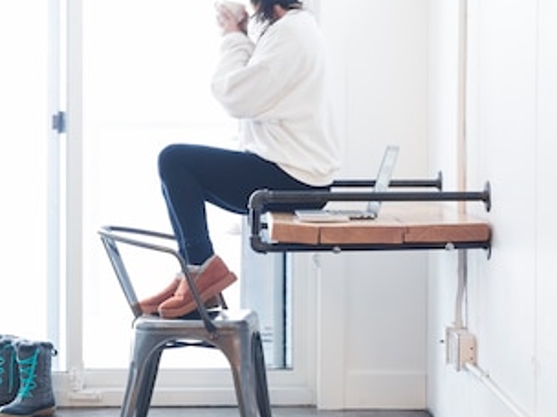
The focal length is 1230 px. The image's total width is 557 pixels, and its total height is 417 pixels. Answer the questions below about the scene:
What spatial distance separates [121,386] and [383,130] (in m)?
1.30

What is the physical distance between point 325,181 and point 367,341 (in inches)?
34.6

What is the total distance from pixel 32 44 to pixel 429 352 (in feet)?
5.91

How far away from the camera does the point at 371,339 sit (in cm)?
433

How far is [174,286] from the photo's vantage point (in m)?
3.64

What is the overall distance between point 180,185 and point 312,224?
605mm

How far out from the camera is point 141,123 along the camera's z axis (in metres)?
4.47

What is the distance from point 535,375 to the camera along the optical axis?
2.64 m

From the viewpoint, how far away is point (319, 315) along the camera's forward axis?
4.35 metres

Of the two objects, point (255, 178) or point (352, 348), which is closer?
point (255, 178)

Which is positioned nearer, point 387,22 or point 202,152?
point 202,152

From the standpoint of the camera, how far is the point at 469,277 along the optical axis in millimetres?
3415

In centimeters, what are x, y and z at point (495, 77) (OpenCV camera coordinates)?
(54, -33, 306)

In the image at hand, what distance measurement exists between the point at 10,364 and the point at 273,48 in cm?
153

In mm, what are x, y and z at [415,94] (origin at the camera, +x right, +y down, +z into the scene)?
(476, -399, 4269)

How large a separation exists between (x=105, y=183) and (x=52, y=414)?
2.74ft

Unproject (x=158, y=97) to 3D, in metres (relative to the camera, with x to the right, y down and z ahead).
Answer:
(-0.44, -0.40, 4.47)

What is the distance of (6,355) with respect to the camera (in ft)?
14.0

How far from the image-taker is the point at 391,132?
4276mm

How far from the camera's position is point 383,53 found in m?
4.26
